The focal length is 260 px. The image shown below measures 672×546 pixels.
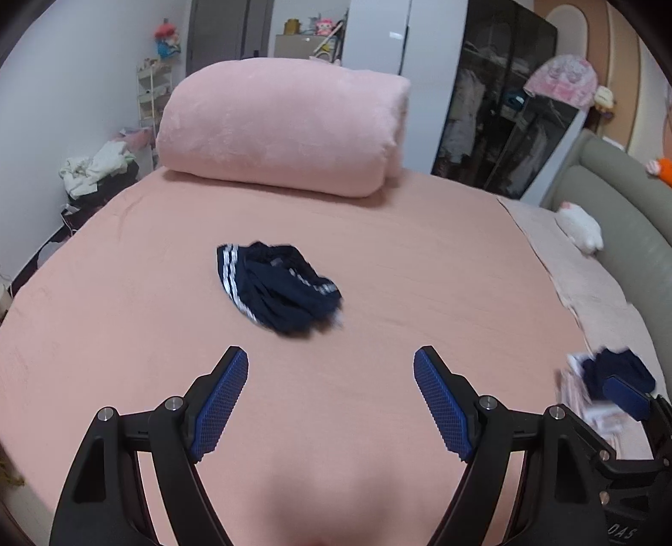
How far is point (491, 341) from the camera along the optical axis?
0.435 m

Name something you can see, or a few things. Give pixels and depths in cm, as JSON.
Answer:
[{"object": "crumpled navy shorts", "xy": [276, 290], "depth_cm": 40.2}]

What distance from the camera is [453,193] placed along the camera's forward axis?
3.175ft

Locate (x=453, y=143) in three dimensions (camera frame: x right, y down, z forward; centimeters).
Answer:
(86.8, -96.0, 164.3)

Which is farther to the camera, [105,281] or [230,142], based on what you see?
[230,142]

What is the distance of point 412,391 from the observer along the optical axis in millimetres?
350

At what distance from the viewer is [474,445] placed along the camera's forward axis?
63 mm

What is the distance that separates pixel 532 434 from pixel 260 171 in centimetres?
76.5

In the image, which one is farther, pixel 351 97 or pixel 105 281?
pixel 351 97

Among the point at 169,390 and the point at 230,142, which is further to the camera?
the point at 230,142

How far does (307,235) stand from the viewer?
600 mm

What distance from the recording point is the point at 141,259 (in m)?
0.473

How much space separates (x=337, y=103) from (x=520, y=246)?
2.409 feet

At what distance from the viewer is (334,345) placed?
1.300 ft

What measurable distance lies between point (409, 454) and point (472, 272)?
45.4cm

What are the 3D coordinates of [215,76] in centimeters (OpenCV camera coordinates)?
(-35.1, -58.7, 55.7)

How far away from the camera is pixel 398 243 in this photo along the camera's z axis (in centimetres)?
62.8

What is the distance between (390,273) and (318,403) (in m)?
0.310
